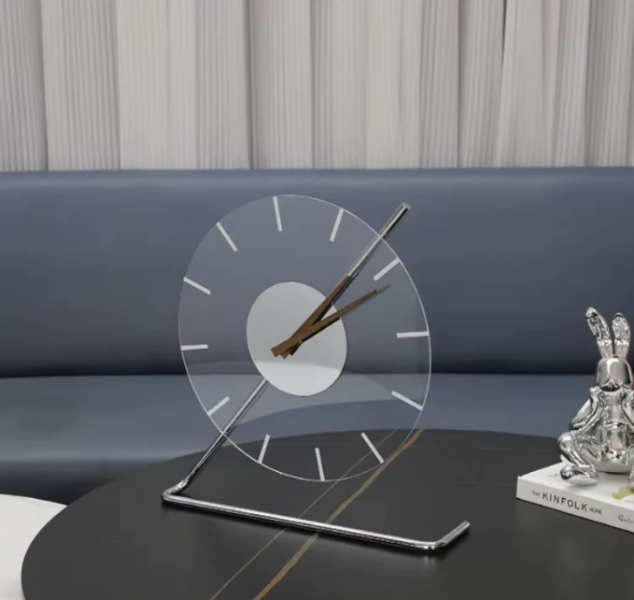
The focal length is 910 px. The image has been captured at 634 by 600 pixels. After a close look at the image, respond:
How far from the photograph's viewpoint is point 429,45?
225 centimetres

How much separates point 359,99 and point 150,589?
1.65m

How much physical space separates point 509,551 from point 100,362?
55.7 inches

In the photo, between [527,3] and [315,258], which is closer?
[315,258]

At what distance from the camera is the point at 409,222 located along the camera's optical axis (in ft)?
6.93

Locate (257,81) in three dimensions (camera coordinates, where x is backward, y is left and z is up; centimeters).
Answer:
(-230, 15, 55)

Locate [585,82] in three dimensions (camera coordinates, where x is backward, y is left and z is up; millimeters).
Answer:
(-2270, -668, 539)

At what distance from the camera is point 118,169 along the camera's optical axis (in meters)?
2.28

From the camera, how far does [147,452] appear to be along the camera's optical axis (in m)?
1.64

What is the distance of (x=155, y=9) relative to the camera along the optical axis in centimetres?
225

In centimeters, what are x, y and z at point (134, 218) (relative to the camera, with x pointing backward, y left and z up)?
(-213, 42, 19)

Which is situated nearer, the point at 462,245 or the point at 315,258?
the point at 315,258

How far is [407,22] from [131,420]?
117 cm

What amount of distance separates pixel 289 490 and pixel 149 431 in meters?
0.66

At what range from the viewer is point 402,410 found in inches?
39.7

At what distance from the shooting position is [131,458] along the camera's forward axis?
5.37 feet

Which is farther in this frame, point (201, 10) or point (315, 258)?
point (201, 10)

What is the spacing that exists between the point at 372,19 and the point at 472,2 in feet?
0.81

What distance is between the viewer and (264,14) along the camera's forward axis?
7.40 ft

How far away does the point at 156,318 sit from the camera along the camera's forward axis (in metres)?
2.12

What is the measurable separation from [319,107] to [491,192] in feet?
1.63
